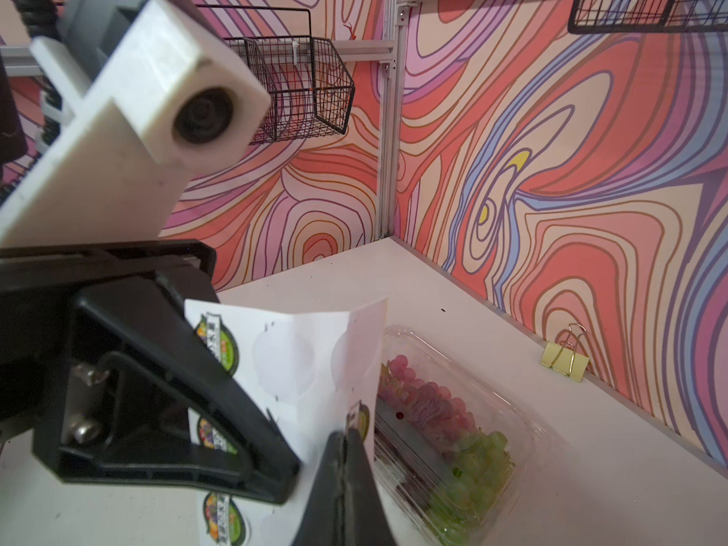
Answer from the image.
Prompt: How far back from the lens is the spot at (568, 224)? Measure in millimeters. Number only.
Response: 463

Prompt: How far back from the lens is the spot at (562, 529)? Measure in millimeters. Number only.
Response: 311

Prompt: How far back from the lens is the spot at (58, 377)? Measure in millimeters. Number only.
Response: 92

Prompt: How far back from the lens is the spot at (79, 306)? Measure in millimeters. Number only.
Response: 86

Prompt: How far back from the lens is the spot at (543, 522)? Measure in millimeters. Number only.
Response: 316

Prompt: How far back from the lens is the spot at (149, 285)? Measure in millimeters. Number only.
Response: 102

